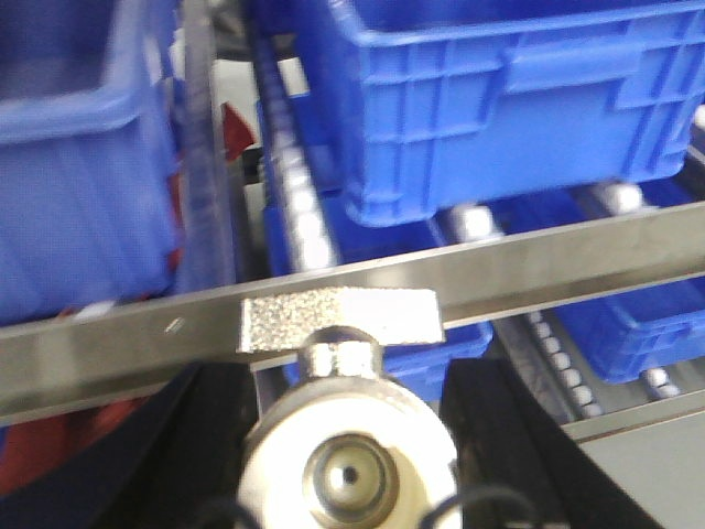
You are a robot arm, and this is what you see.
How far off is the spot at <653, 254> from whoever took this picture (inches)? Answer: approx. 19.5in
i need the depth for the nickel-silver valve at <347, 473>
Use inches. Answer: approx. 4.2in
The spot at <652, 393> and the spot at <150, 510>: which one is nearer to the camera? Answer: the spot at <150, 510>
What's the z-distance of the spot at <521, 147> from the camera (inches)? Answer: approx. 18.4in
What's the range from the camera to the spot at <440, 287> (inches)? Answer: approx. 17.6in
